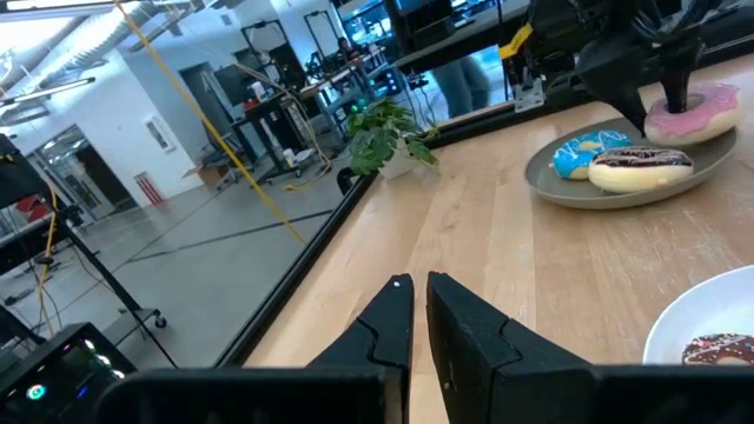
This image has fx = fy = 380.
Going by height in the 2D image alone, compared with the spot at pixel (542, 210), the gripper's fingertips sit lower.
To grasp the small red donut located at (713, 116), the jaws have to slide right.
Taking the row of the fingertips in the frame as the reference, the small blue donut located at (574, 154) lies above it.
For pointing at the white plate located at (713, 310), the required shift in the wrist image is down.
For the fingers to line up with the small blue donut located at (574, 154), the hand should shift 206 mm right.
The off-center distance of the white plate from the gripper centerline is 194 mm right.
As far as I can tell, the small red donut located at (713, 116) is 356 mm from the camera.
